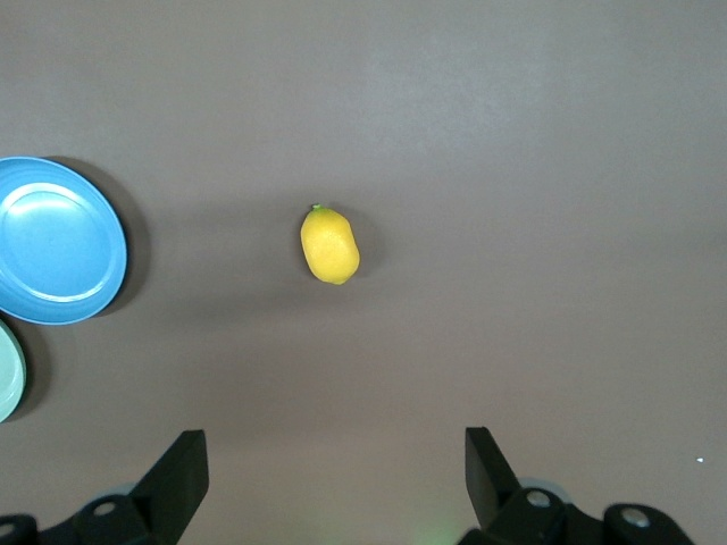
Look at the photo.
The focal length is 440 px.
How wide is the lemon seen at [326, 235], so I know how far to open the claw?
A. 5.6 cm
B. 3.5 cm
A

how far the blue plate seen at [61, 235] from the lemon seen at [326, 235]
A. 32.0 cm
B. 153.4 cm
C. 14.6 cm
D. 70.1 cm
A

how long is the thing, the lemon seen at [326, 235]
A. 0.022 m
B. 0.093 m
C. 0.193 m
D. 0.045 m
B

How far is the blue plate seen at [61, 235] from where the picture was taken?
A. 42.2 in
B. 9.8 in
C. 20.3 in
C

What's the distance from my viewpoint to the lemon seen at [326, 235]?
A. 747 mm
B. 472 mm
B

